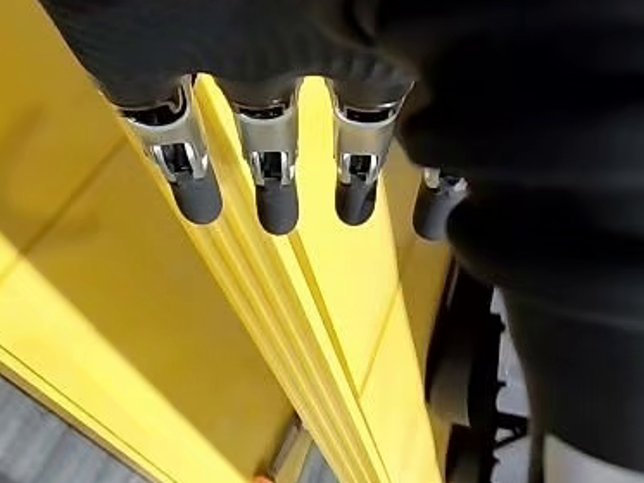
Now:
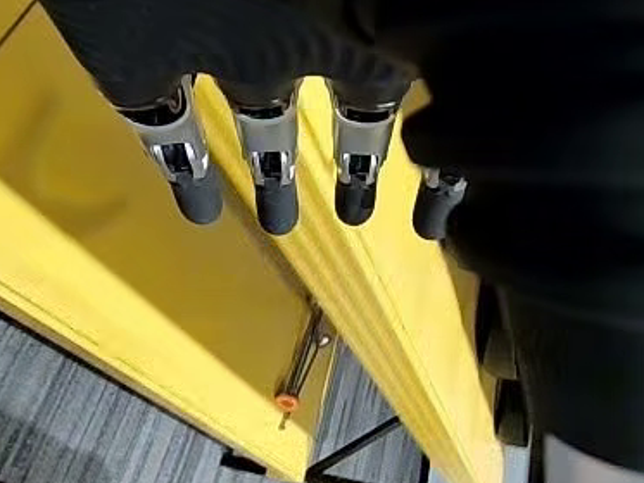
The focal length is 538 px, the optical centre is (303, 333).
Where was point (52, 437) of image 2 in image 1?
out of view
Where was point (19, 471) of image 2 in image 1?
out of view
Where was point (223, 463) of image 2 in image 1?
out of view
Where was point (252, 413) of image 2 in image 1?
out of view
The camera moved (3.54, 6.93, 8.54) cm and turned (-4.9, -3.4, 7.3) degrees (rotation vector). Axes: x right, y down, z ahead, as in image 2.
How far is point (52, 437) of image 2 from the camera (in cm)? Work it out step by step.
Match in image 1: out of view, so can't triangulate
Depth ≈ 65.6 cm
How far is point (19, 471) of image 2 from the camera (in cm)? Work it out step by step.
Match in image 1: out of view, so can't triangulate
Depth ≈ 62.0 cm
